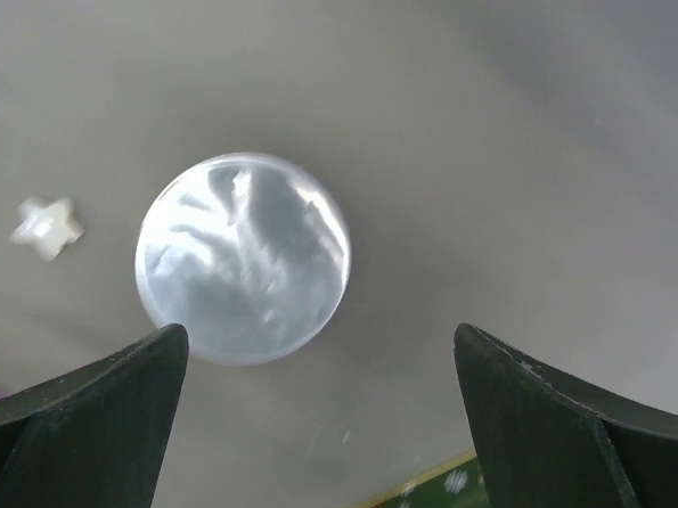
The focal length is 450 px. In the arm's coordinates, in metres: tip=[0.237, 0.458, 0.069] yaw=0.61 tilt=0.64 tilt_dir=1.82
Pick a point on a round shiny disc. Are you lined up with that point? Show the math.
Round shiny disc: at (242, 261)
Going straight down, the gripper lands at: (290, 289)
Gap right in the picture ≈ -0.020 m
Gap up in the picture ≈ 0.014 m
Picture right, in the arm's axes = (cos(yaw), sin(yaw)) = (cos(0.61), sin(0.61)) = (0.820, 0.573)
Picture up, in the arm's axes = (-sin(yaw), cos(yaw)) = (-0.573, 0.820)
Move = gap right × picture right + gap up × picture up = -0.020 × (0.820, 0.573) + 0.014 × (-0.573, 0.820) = (-0.024, 0.000) m
Target = tip + move = (0.237, 0.458) + (-0.024, 0.000) = (0.213, 0.458) m
Distance to move = √((-0.024)² + 0.000²) = 0.024 m
Lined up (within 0.02 m)? 0.024 ≥ 0.02, so no
